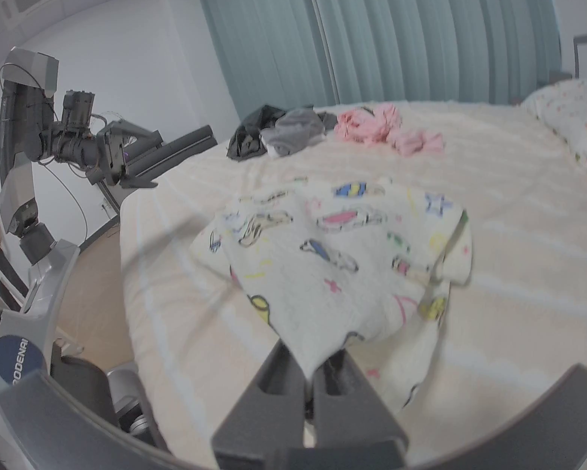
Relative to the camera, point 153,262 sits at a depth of 296 mm.
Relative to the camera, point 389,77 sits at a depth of 1037 mm.
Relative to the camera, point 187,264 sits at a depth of 265 mm.
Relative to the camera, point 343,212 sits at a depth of 158 mm.
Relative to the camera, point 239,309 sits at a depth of 185 mm.
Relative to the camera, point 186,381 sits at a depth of 138 mm.
